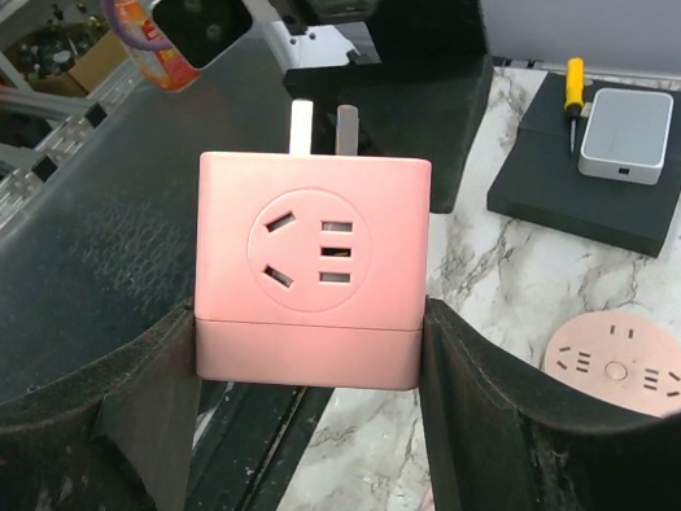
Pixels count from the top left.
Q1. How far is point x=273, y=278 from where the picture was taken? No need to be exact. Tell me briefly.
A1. Point x=273, y=278 appears at a camera distance of 13 centimetres.

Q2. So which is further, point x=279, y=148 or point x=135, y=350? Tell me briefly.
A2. Given point x=279, y=148 and point x=135, y=350, the farther one from the lens is point x=279, y=148.

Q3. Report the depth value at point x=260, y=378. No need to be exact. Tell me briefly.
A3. The z-distance from the camera to point x=260, y=378 is 13 centimetres.

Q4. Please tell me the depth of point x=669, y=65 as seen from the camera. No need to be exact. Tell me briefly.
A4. The depth of point x=669, y=65 is 61 centimetres.

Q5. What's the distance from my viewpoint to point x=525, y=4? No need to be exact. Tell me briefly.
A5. From the lens, point x=525, y=4 is about 63 centimetres away.

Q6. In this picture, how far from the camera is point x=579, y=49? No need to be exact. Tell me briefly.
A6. Point x=579, y=49 lies at roughly 64 centimetres from the camera.

